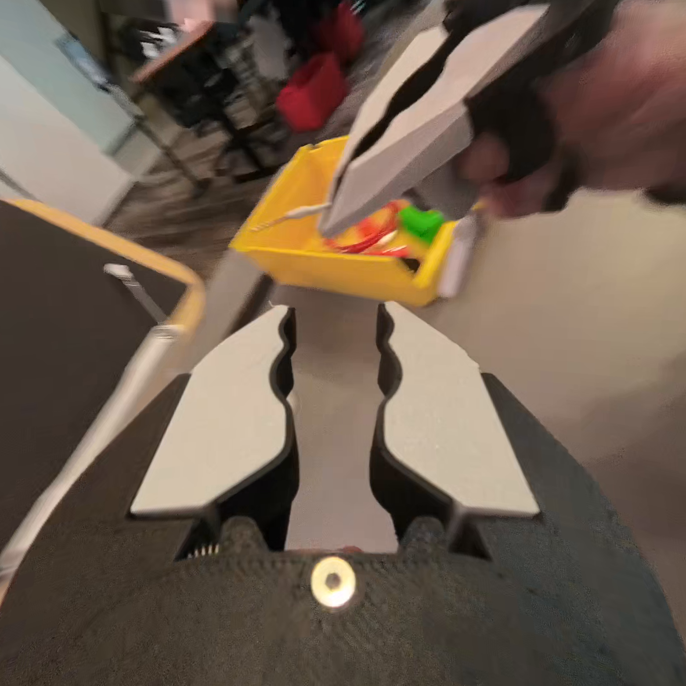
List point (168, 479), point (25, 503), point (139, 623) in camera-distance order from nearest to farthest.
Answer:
1. point (139, 623)
2. point (168, 479)
3. point (25, 503)

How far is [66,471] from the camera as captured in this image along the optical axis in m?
0.282

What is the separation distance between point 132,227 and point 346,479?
4045 millimetres

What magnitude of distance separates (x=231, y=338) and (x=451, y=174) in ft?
0.374

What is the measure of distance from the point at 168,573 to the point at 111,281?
369 mm

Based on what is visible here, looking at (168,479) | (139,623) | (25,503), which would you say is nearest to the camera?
(139,623)

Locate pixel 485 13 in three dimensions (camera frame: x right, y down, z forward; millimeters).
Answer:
(58, -134, 143)

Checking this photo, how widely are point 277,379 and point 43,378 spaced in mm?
318

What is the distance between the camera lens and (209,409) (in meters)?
0.081

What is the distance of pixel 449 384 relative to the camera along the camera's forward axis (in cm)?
8.9

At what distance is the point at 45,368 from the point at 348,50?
3479mm

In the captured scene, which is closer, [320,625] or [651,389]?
[320,625]

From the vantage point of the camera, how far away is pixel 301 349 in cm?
48.4

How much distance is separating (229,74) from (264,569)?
3151mm

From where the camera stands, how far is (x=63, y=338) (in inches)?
12.40

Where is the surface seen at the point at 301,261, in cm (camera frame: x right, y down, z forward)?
(-5.4, -10.4, 44.4)

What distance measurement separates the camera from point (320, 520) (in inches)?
13.84

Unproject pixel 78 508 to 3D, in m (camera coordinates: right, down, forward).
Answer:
(-0.047, 0.029, 0.062)

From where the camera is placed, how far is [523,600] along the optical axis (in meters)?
0.048

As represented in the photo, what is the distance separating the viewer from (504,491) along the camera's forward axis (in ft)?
0.215

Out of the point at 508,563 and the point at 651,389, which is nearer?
the point at 508,563

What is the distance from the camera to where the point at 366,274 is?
0.398m
